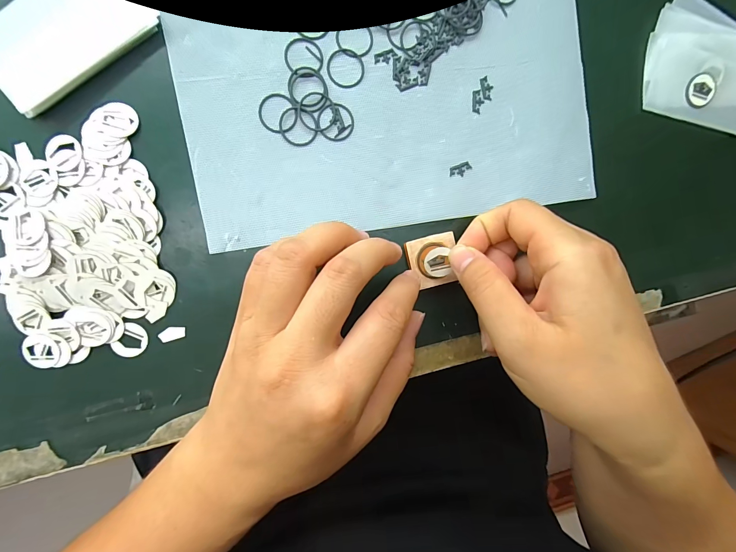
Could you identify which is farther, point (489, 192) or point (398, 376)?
point (489, 192)

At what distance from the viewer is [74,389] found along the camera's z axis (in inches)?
7.05

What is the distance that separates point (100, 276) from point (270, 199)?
0.093 metres

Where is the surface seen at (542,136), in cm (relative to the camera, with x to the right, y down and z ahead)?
(10.5, -8.4, 20.5)

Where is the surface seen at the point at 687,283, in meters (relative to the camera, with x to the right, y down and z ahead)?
(0.220, 0.005, 0.234)

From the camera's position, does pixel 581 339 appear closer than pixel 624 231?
Yes

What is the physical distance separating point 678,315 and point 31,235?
154.3cm

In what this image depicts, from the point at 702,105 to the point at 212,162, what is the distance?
306 millimetres

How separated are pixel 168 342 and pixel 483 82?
0.233 meters

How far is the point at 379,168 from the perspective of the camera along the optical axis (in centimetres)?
19.7

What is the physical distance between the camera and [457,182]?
0.664ft

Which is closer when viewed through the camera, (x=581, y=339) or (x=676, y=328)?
(x=581, y=339)

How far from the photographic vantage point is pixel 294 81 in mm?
185

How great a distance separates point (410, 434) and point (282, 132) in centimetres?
22.1

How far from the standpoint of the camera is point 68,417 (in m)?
0.179

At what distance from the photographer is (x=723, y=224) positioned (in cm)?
23.5

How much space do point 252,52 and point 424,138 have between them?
0.104 meters

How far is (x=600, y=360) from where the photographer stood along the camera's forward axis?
134 millimetres

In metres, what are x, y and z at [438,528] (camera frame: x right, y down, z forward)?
(0.045, 0.162, 0.218)

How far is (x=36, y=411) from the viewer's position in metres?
0.177

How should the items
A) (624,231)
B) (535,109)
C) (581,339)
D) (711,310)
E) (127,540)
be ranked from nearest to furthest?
(581,339)
(127,540)
(535,109)
(624,231)
(711,310)

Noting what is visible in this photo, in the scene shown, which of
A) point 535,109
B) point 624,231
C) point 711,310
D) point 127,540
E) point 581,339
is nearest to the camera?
point 581,339

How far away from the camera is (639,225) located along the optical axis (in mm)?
250
